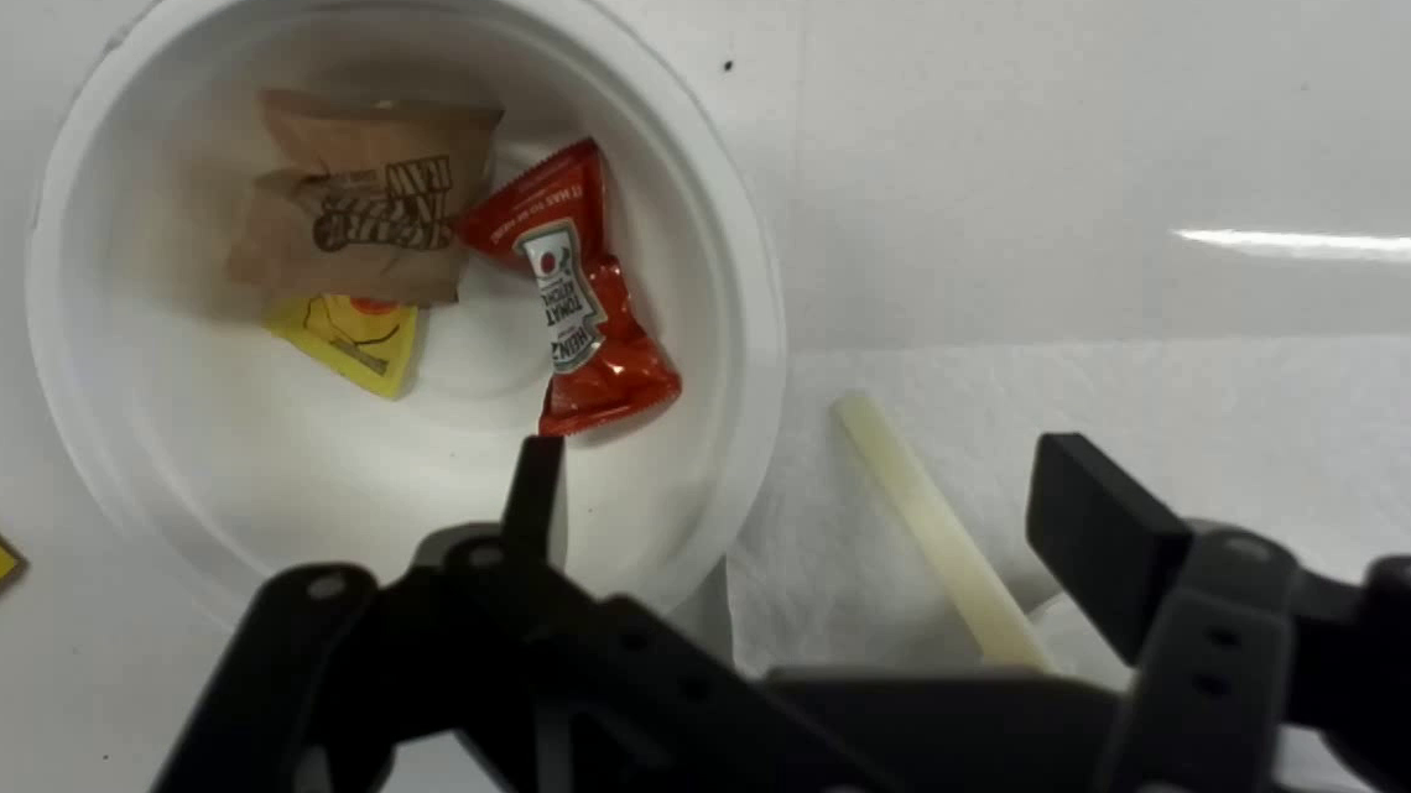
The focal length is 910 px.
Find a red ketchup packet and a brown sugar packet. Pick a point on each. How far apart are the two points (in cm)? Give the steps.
Red ketchup packet: pixel (536, 228), depth ≈ 20.8 cm
Brown sugar packet: pixel (355, 213), depth ≈ 19.5 cm
Gap in the image plane ≈ 3.7 cm
Depth gap = 20.8 - 19.5 = 1.3 cm
Total distance = sqrt(gap in the image plane^2 + depth gap^2) = sqrt(3.7^2 + 1.3^2) = 3.9 cm
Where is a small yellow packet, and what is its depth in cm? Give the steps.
Position in the image: (355, 333)
Edge pixels: (282, 308), (411, 356)
Size in the image = sqrt((411 - 282)^2 + (356 - 308)^2) = 138 px
True size ≈ 3.5 cm
Depth = focal length * true size / size in the image = 910 * 3.5 / 138 = 23.1 cm
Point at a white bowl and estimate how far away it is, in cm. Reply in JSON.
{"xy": [256, 467], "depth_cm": 22.2}
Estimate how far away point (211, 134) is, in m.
0.195
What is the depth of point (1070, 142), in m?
0.200
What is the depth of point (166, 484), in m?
0.205
